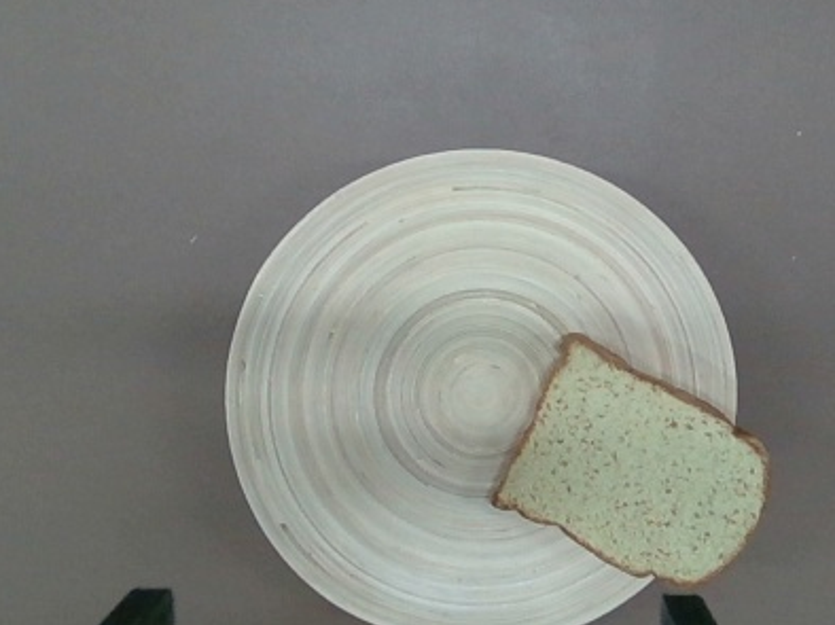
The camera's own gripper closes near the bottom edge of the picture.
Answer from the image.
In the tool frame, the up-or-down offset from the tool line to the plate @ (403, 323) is 1.9 centimetres up.
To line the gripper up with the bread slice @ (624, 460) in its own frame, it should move 9.8 centimetres to the right and 5.9 centimetres down.
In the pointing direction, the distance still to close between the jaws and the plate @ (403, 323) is 33.6 centimetres.
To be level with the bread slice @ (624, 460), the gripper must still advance 31.0 centimetres.
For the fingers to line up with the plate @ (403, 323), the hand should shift 3.2 centimetres to the left.
